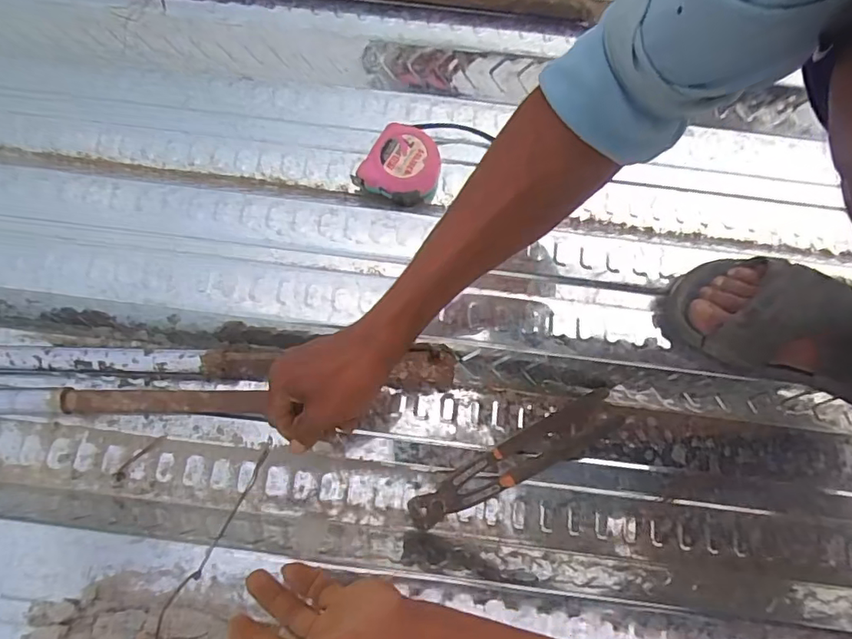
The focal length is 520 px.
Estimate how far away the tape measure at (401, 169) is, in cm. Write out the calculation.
Edge pixels: (358, 165), (434, 194)
True size across the line of sight ≈ 8.9 cm
Size in pixels = √((434 - 358)² + (194 - 165)²) = 81 px
Depth = focal length × true size / size in pixels = 520 × 8.9 / 81 = 57.1 cm
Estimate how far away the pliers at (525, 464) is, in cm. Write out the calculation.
Edge pixels: (412, 522), (605, 411)
True size across the line of sight ≈ 21.2 cm
Size in pixels = √((605 - 412)² + (522 - 411)²) = 223 px
Depth = focal length × true size / size in pixels = 520 × 21.2 / 223 = 49.4 cm
